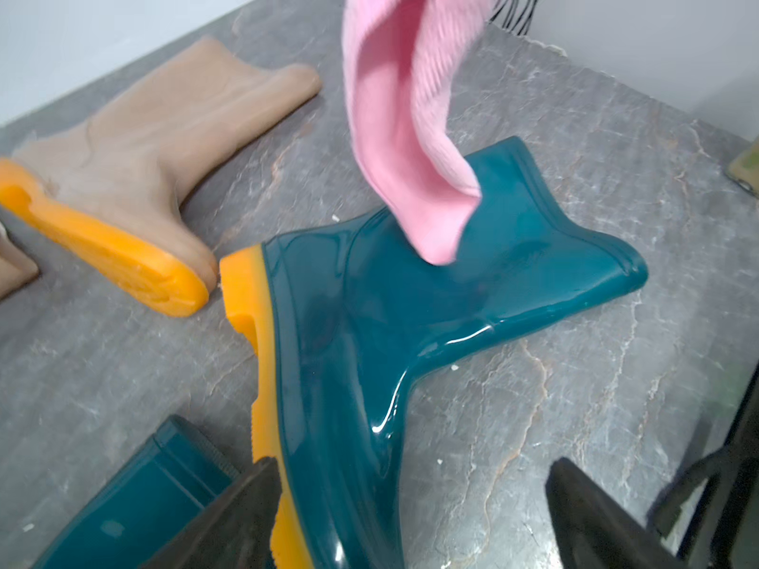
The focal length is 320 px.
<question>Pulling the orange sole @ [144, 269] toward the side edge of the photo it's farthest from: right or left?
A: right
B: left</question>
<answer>A: right</answer>
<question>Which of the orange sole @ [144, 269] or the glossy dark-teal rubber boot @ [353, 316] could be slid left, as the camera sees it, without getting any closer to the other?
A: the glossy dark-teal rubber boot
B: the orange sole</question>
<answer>B: the orange sole</answer>
